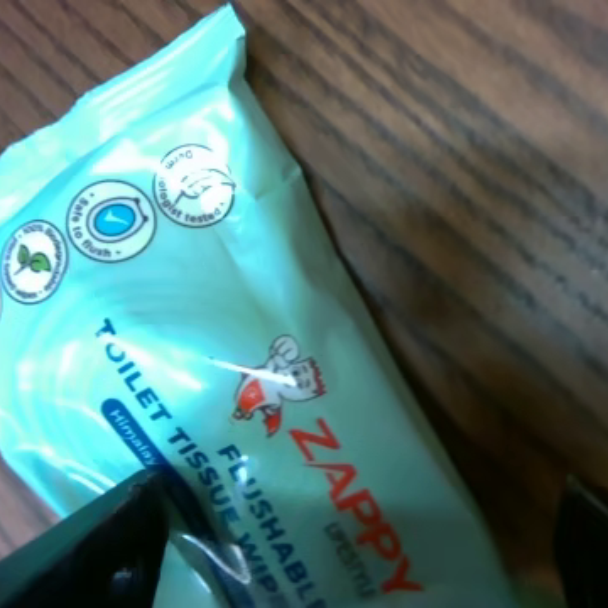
Looking down the gripper's axis, how far ahead of the tips is the teal packet at (124, 269)? A rough figure will do. Tell me briefly.
Answer:
14 millimeters.
For alignment with the teal packet at (124, 269), how should the TCP move sideways and vertically in the tool frame? A rough figure will do. Tell me briefly.
Answer:
39 millimeters left and 38 millimeters up in the tool frame.
